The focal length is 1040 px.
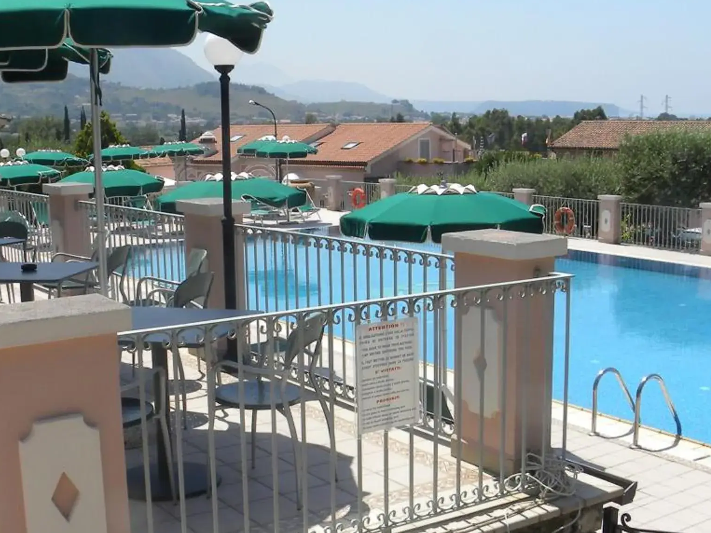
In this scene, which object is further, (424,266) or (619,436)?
(619,436)

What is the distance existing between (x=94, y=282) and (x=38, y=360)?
17.0 feet

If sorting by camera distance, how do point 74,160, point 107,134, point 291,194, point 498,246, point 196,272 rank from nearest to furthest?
point 498,246 → point 196,272 → point 291,194 → point 74,160 → point 107,134

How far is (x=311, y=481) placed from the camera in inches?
223

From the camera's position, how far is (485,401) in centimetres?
566

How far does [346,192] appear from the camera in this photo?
1226 inches

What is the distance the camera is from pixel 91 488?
3.92 m

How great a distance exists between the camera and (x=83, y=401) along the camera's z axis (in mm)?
3919

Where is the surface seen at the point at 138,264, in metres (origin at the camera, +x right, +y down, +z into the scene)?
(-2.24, -0.01, 10.67)

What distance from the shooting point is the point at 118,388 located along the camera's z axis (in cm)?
393

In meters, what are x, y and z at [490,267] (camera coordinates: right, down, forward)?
(0.74, 0.01, 5.71)

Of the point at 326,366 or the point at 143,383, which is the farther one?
the point at 326,366

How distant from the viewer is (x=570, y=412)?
441 inches

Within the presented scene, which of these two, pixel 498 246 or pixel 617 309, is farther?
pixel 617 309

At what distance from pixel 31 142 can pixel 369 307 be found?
165 feet

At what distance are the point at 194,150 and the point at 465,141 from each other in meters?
52.3

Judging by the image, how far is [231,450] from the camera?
6279 millimetres

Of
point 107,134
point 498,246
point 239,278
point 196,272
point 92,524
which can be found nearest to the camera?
point 92,524

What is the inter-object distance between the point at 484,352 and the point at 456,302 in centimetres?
34

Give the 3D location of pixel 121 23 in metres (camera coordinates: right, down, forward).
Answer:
(-1.15, -1.19, 5.14)

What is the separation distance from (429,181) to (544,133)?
152 feet

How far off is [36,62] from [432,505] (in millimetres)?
5464

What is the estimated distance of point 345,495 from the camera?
5509 millimetres
